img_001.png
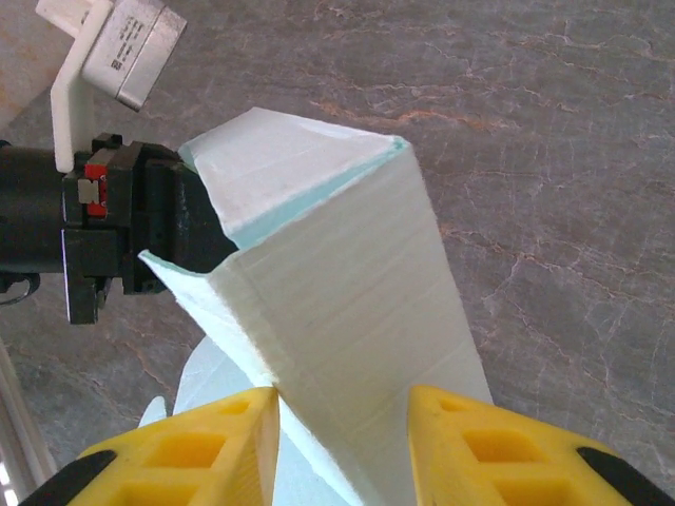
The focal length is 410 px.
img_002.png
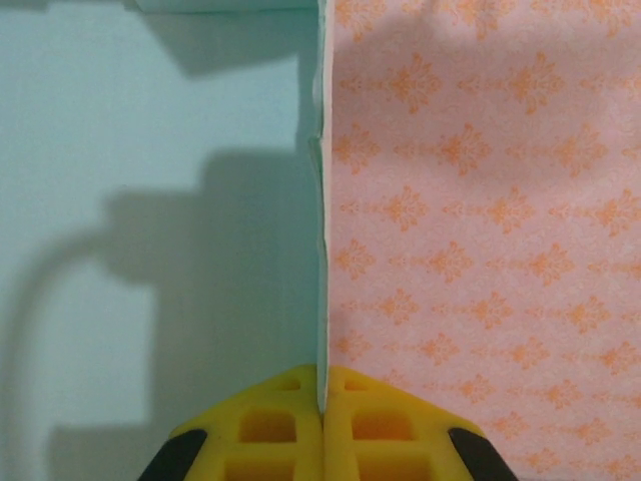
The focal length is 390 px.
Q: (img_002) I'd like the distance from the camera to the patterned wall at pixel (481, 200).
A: 46.2 cm.
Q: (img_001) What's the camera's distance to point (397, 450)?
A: 10.4 cm.
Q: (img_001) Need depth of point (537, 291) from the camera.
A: 28.1 cm.
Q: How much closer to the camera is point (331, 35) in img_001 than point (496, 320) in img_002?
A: 10.4 cm.
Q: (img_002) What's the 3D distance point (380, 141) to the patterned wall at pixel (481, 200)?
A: 14.0 cm.
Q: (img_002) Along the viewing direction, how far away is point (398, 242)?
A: 49.5 cm.
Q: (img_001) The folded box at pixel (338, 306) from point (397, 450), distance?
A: 4.7 cm.
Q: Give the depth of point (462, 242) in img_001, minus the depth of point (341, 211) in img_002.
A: -17.6 cm.
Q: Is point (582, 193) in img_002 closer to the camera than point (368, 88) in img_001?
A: No.
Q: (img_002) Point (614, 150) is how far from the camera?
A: 42.4 cm.
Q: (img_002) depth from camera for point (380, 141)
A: 44.4 cm.
